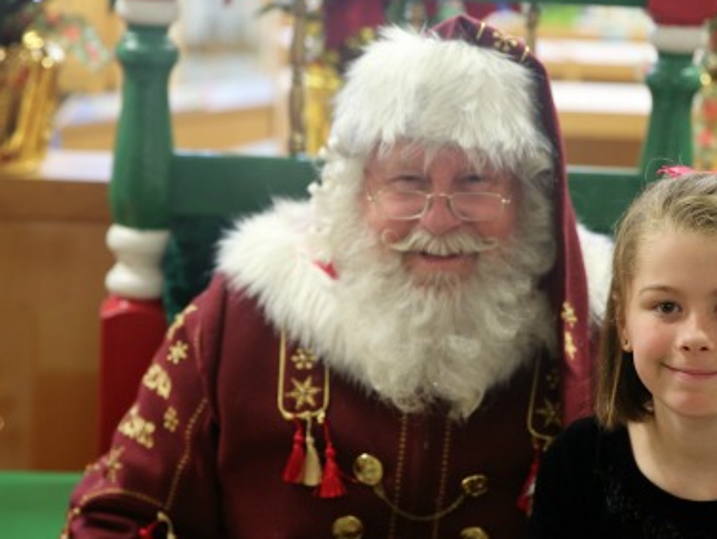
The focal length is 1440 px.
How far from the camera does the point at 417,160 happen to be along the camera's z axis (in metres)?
1.58

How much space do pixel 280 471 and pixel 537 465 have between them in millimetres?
299

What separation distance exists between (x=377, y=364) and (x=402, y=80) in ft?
1.04

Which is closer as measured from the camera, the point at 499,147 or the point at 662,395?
the point at 662,395

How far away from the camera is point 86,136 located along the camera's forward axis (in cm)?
380

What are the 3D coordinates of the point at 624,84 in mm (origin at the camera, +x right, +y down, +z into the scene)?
(724, -502, 3896)

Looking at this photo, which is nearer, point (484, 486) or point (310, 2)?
point (484, 486)

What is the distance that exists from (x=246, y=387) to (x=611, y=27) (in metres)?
2.71

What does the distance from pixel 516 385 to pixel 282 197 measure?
16.9 inches

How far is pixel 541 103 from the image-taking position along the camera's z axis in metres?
1.62

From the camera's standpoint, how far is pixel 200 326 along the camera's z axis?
5.61 feet

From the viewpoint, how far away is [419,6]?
7.10 ft

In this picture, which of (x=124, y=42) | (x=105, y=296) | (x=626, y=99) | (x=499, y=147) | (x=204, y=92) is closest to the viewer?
(x=499, y=147)

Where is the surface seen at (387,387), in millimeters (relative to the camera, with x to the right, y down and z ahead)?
(32, 133, 1621)

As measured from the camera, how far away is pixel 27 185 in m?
2.18

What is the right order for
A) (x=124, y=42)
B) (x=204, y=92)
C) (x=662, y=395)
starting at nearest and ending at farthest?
(x=662, y=395), (x=124, y=42), (x=204, y=92)

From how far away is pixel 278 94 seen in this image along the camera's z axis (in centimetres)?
407

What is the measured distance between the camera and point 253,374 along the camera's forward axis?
5.52 ft

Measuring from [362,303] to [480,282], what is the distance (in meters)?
0.14

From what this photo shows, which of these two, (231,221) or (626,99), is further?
(626,99)

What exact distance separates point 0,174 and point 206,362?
2.22ft

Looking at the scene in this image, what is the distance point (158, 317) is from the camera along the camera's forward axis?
1.91 metres

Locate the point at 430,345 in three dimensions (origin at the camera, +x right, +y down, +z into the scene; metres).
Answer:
(0.08, 0.09, 1.61)
